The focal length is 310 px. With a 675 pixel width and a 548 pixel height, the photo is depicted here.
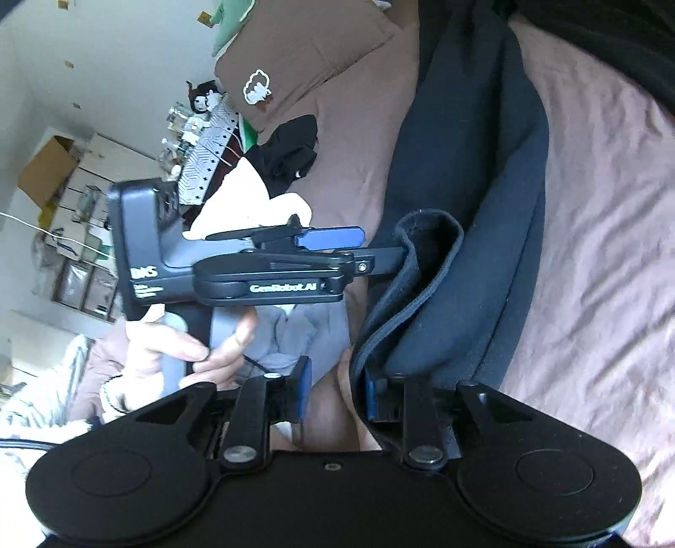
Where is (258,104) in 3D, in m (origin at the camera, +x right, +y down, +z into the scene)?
(-0.204, -0.525, 0.807)

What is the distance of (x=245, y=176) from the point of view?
549mm

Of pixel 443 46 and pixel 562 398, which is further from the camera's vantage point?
pixel 443 46

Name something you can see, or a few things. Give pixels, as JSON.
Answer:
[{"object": "cardboard box", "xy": [46, 173]}]

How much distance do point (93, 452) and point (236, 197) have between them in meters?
0.541

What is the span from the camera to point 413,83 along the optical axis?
0.459 metres

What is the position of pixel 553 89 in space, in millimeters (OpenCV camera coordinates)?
(261, -227, 248)

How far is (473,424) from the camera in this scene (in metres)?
0.066

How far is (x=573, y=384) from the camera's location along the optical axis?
6.95 inches

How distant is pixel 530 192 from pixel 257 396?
25.1cm

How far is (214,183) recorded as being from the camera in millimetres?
1299

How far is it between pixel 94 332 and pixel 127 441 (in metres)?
3.353

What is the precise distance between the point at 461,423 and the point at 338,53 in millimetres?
783

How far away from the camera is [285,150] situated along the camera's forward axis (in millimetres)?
608

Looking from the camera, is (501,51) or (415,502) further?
(501,51)

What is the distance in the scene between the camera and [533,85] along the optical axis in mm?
264

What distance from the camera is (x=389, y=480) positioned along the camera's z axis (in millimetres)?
49

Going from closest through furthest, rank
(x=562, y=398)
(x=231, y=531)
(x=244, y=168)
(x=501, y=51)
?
(x=231, y=531) < (x=562, y=398) < (x=501, y=51) < (x=244, y=168)
